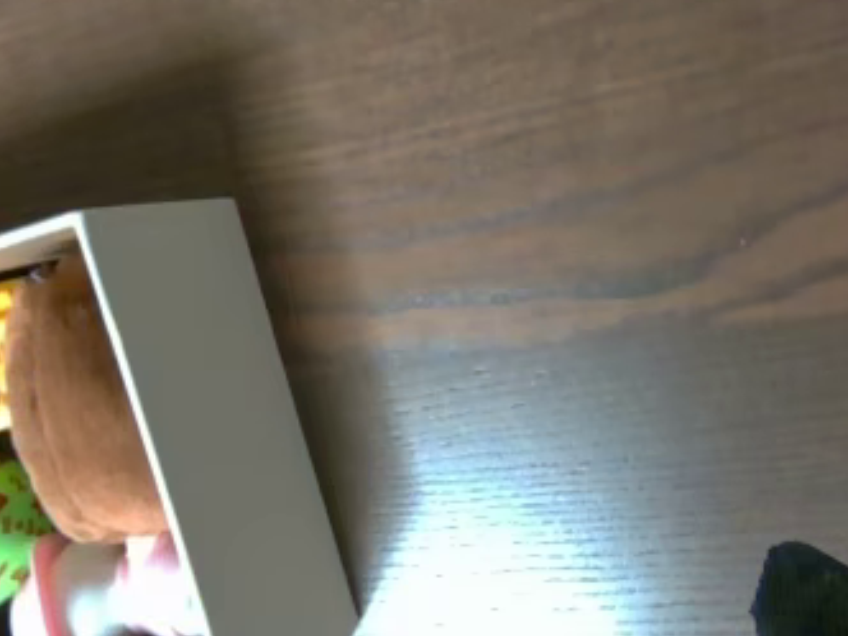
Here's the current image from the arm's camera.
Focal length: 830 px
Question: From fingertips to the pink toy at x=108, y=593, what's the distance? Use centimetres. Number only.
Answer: 26.9

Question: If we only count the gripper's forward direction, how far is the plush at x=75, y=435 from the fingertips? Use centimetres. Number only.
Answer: 15.9

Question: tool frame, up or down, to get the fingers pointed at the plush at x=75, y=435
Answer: down

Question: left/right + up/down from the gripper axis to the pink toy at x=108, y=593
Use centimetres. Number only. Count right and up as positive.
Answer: [-10.2, -17.4]

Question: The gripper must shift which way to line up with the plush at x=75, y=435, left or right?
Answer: left

